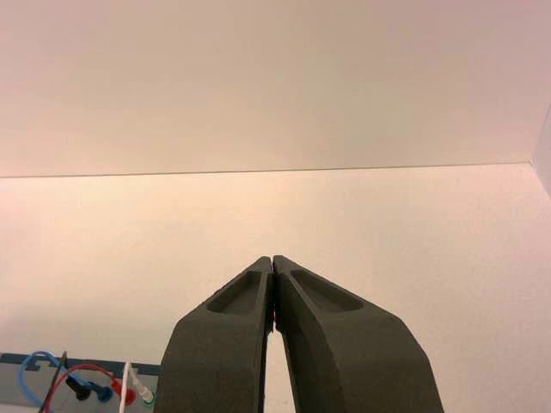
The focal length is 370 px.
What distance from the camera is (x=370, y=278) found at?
0.49 meters

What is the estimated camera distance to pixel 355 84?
540mm

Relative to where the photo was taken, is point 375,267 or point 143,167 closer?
point 375,267

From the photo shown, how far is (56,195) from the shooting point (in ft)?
2.34

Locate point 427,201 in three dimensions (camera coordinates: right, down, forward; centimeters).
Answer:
(23.1, -0.8, 57.6)

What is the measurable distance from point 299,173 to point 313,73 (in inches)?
7.29

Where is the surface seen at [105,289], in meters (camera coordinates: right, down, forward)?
(-0.250, 0.122, 0.522)

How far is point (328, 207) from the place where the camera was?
594 mm

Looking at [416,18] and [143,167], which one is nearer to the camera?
[416,18]

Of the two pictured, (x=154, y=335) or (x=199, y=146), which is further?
(x=199, y=146)

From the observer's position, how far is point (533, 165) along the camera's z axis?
1.953ft

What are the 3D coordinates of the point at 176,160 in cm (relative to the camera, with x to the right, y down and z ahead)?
(-18.7, -8.6, 68.0)

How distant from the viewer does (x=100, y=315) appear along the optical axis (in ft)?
1.61

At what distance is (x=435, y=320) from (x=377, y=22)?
1.233ft

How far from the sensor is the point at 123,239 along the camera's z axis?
1.949 ft

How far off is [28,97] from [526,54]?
0.78 meters

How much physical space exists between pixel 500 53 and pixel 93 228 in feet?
2.19

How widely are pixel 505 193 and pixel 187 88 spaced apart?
513 millimetres

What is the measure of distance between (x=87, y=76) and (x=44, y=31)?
0.280 ft

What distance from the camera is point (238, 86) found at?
564 millimetres

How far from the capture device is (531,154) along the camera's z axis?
585 mm
